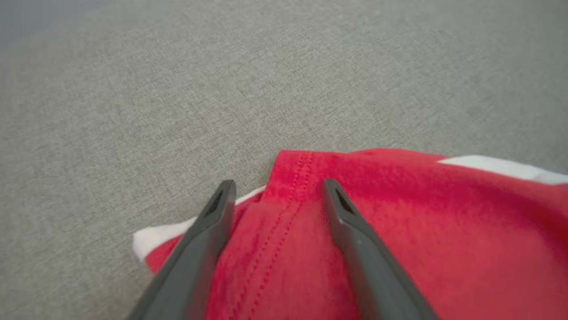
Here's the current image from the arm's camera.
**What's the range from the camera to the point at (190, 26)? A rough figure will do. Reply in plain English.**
Close to 160 millimeters.

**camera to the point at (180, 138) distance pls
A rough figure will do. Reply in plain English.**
Roughly 125 millimeters.

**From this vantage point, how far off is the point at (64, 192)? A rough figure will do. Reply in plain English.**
Somewhere near 107 millimeters.

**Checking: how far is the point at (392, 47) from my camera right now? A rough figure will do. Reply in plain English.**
I'd say 180 millimeters.

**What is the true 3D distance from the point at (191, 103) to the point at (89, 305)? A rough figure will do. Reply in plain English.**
Just about 115 millimeters.

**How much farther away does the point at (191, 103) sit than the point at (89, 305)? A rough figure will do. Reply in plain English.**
Just about 42 millimeters.

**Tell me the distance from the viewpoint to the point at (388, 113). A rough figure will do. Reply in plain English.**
Around 153 millimeters.

